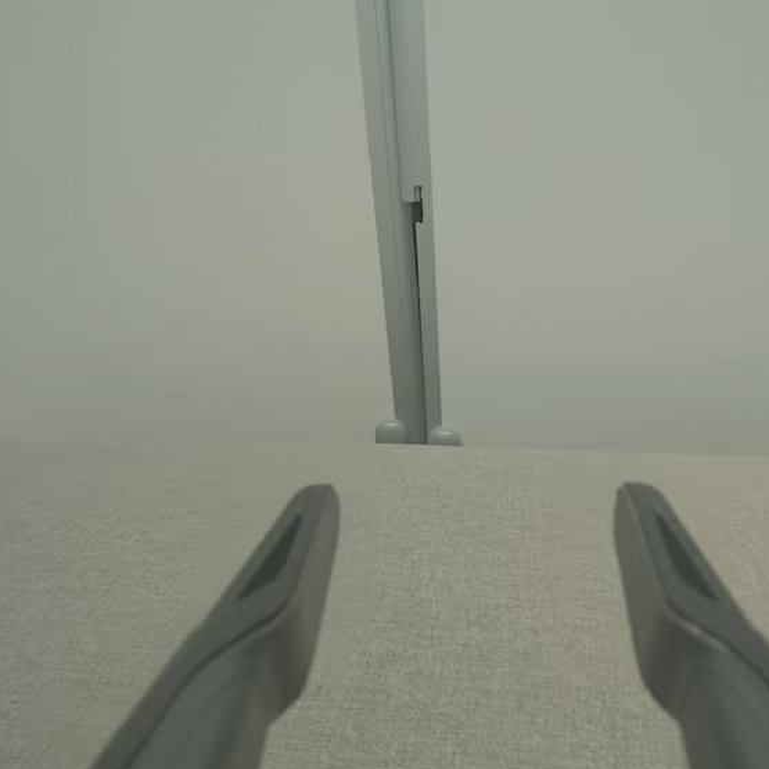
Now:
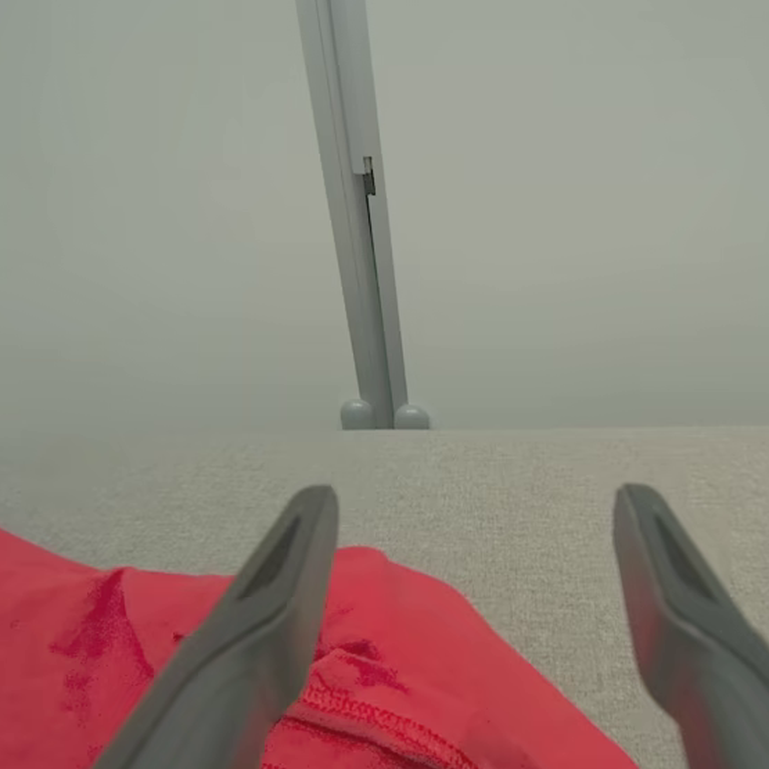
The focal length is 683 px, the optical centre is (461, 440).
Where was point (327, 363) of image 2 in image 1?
[365, 382]
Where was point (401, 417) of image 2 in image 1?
[434, 437]
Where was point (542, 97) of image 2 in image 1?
[588, 135]
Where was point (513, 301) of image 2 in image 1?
[550, 329]
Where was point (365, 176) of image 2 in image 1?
[413, 204]
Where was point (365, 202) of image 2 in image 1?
[411, 229]
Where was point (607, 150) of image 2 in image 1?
[649, 187]
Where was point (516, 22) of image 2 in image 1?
[566, 63]
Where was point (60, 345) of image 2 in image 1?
[108, 354]
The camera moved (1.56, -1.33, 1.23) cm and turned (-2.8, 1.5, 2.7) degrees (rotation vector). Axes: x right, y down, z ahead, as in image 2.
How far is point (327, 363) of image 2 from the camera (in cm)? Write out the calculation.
Match in image 1: (365, 382)
Lens distortion: small
Without the rotation = (365, 382) rotated by (2.8, -1.5, -2.7) degrees = (343, 353)
Shift in x = 343 - 327 = 16 px
Pixels from centre = 343 - 461 = -118 px
Depth = (focal length * move right - pixels from centre * move ahead) / shift = (683 * 1.56 - (-118) * 1.23) / 16 = (1065.48 - (-145.14)) / 16 = 1210.62 / 16 = 75.7 cm
